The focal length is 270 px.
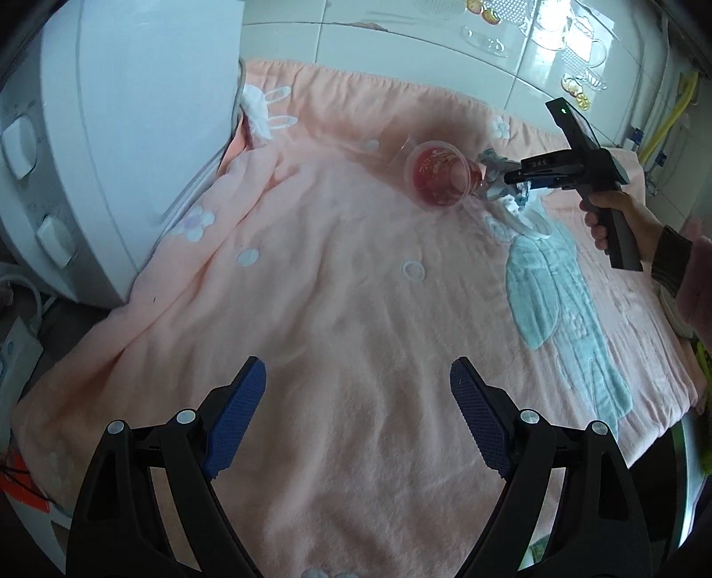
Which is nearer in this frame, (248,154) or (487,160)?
(248,154)

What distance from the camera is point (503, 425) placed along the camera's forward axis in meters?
0.068

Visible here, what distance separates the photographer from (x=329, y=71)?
306mm

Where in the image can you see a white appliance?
(111, 133)

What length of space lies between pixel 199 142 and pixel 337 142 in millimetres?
218

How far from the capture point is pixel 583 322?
26.0cm

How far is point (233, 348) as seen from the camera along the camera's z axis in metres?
0.171

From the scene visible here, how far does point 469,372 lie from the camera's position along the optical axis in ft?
0.320

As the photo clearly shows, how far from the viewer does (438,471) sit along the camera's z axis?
13.9 centimetres

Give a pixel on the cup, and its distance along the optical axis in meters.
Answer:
(438, 178), 0.320 meters

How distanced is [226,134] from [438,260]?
296 millimetres

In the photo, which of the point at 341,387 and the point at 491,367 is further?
the point at 491,367

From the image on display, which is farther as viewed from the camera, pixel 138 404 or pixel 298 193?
pixel 298 193

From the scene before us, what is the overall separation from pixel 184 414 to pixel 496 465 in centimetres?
10.0

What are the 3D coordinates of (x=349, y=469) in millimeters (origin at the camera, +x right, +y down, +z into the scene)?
(-5, 106, 135)

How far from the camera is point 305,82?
308 mm

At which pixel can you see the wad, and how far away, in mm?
[511, 190], 330 mm

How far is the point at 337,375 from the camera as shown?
0.174 metres

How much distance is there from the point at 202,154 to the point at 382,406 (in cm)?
29.2

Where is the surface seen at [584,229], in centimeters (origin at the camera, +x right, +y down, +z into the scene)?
(49.2, -12.7, 43.8)
